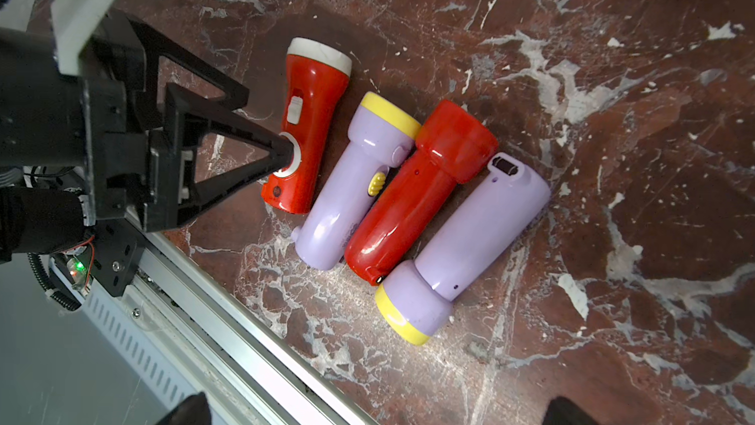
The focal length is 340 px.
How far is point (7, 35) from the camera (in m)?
0.142
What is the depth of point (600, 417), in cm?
20.4
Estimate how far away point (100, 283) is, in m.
0.367
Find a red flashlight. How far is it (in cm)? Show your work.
Pixel: (456, 143)
Endpoints: (352, 270), (475, 118)
Size in pixels = sqrt((475 - 352)^2 + (270 - 118)^2) = 196 px
Real size: about 11.8 cm
Depth = focal length * real size / size in pixels = 340 * 11.8 / 196 = 20.5 cm
